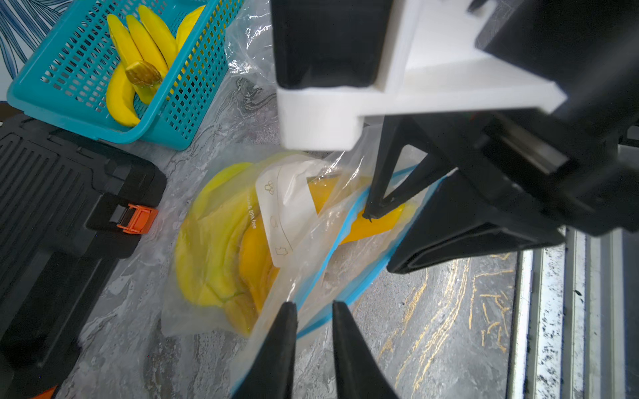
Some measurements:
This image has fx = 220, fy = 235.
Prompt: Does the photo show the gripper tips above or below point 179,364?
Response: above

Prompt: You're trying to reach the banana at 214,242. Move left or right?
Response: left

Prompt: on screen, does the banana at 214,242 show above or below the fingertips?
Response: above

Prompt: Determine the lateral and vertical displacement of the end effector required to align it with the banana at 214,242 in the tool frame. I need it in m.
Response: 0.104 m to the left, 0.063 m down

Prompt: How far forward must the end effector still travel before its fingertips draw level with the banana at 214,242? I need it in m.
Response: roughly 0.121 m

